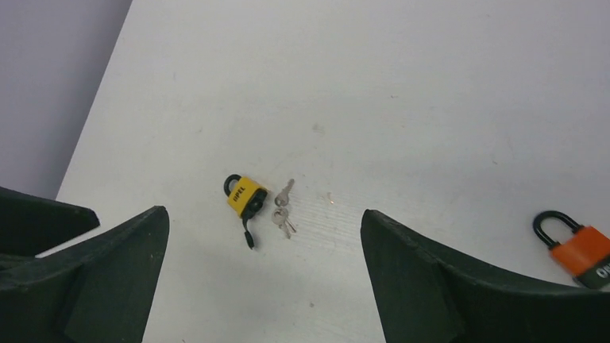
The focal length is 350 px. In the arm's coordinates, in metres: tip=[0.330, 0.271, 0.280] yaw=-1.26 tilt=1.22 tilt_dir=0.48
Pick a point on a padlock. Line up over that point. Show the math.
Padlock: at (581, 254)
Where the gripper would land: (370, 258)
Offset right in the picture ≈ 0.185 m
Offset up in the picture ≈ -0.005 m
Picture right, in the arm's axes = (cos(yaw), sin(yaw)) = (cos(-1.26), sin(-1.26)) = (0.306, -0.952)
Picture up, in the arm's axes = (-sin(yaw), cos(yaw)) = (0.952, 0.306)
Move = offset right × picture right + offset up × picture up = 0.185 × (0.306, -0.952) + (-0.005) × (0.952, 0.306) = (0.052, -0.178) m
New position = tip + move = (0.330, 0.271) + (0.052, -0.178) = (0.382, 0.093) m
Length of the move = √(0.052² + (-0.178)²) = 0.185 m
Lined up already (within 0.02 m)? 0.185 ≥ 0.02, so no
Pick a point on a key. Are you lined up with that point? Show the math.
Key: at (281, 213)
Where the gripper would land: (370, 258)
Offset right in the picture ≈ -0.108 m
Offset up in the picture ≈ 0.061 m
Picture right, in the arm's axes = (cos(yaw), sin(yaw)) = (cos(-1.26), sin(-1.26)) = (0.306, -0.952)
Picture up, in the arm's axes = (-sin(yaw), cos(yaw)) = (0.952, 0.306)
Move = offset right × picture right + offset up × picture up = -0.108 × (0.306, -0.952) + 0.061 × (0.952, 0.306) = (0.025, 0.121) m
New position = tip + move = (0.330, 0.271) + (0.025, 0.121) = (0.355, 0.392) m
Length of the move = √(0.025² + 0.121²) = 0.124 m
Lined up (within 0.02 m)? 0.124 ≥ 0.02, so no
